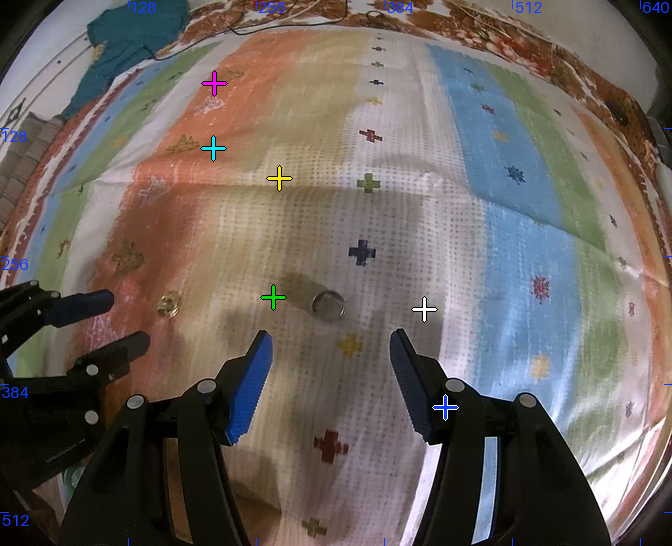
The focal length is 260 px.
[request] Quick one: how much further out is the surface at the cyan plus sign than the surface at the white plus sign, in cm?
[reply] 5.5 cm
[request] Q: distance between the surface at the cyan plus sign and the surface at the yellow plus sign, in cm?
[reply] 8.4 cm
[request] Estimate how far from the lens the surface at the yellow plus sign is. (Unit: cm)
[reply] 18.5 cm
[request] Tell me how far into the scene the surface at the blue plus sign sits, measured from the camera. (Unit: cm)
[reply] 6.6 cm
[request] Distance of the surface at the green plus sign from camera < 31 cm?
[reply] Yep
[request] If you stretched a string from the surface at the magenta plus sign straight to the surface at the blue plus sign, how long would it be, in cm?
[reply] 39.7 cm
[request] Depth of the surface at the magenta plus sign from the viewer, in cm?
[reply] 24.6 cm
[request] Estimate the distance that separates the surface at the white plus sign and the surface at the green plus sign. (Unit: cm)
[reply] 9.1 cm
